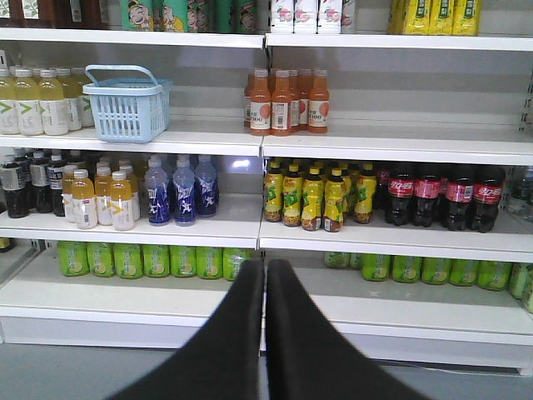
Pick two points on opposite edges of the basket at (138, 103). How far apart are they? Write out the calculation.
Actual size ≈ 23.8 cm
Endpoints: (90, 102), (168, 105)
Size in the image = √((168 - 90)² + (105 - 102)²) = 78 px
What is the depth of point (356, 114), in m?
1.460
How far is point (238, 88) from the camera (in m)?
1.462
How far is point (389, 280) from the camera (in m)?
1.498
